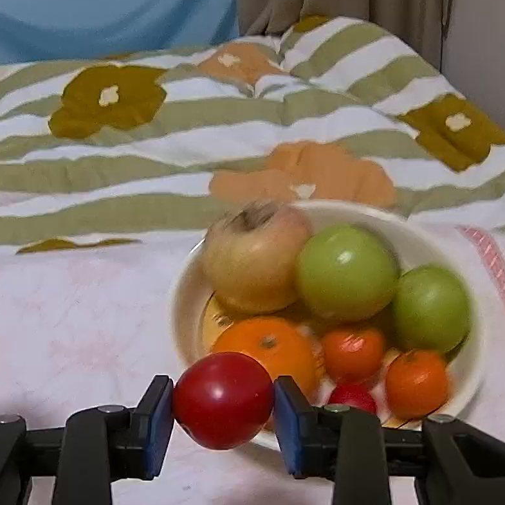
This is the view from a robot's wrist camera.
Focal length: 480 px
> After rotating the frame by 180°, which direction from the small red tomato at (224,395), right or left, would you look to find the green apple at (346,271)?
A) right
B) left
B
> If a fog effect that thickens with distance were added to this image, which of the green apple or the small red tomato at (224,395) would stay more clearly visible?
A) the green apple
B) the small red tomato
B
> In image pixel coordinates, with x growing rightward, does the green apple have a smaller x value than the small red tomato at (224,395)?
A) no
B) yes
A
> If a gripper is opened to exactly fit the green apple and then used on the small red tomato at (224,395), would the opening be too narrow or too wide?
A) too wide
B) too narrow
A
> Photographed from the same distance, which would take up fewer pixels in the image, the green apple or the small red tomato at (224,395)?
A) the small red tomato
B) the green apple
A
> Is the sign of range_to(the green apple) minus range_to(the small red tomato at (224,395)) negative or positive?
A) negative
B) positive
B
